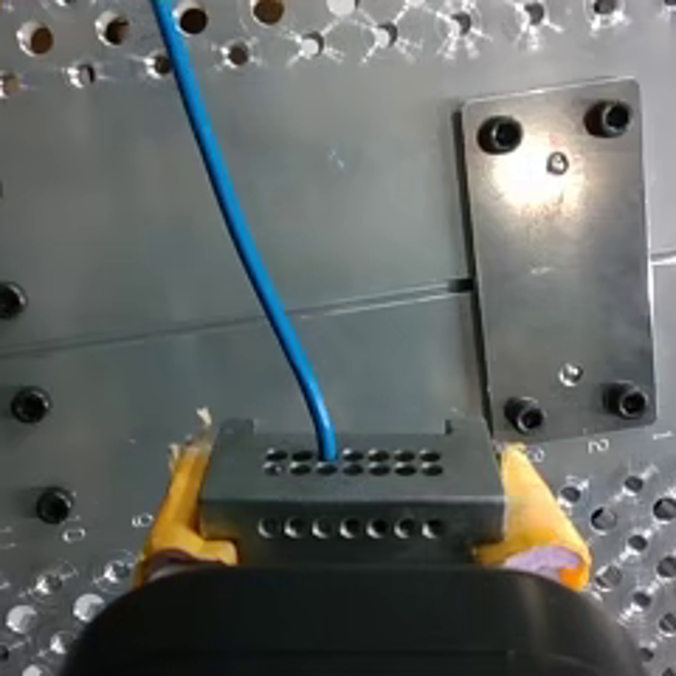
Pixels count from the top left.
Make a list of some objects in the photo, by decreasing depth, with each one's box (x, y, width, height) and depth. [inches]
black bolt: [603, 383, 48, 37], 9.9 in
black bolt: [504, 397, 42, 37], 9.8 in
black bolt: [37, 487, 39, 37], 9.7 in
rectangular metal plate: [459, 82, 194, 357], 9.5 in
black bolt: [11, 386, 43, 39], 9.4 in
black bolt: [586, 101, 48, 37], 9.1 in

